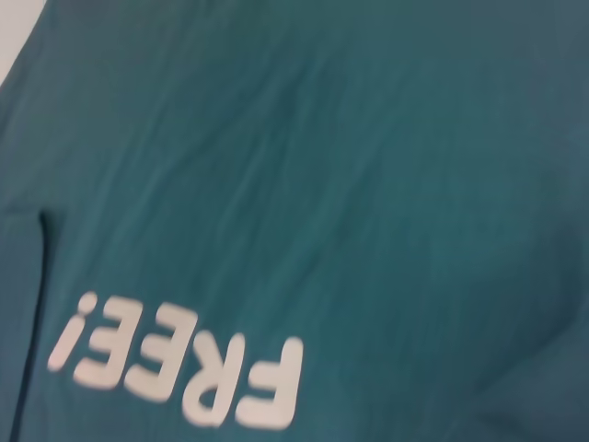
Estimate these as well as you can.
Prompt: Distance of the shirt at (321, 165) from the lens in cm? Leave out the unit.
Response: 36.0

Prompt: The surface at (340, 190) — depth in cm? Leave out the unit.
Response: 34.8

